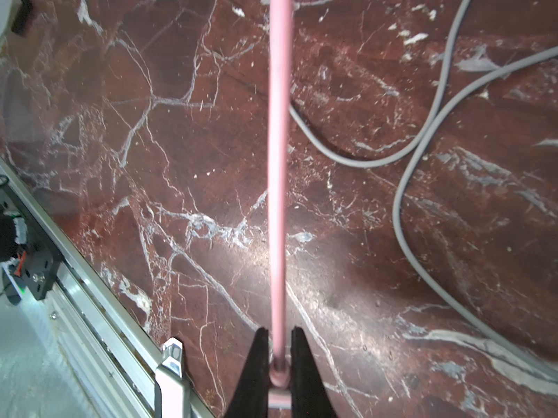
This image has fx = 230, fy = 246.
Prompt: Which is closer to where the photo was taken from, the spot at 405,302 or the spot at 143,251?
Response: The spot at 405,302, by the look of it.

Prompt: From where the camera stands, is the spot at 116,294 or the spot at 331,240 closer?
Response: The spot at 331,240 is closer to the camera.

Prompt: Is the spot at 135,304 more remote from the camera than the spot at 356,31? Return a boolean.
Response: True

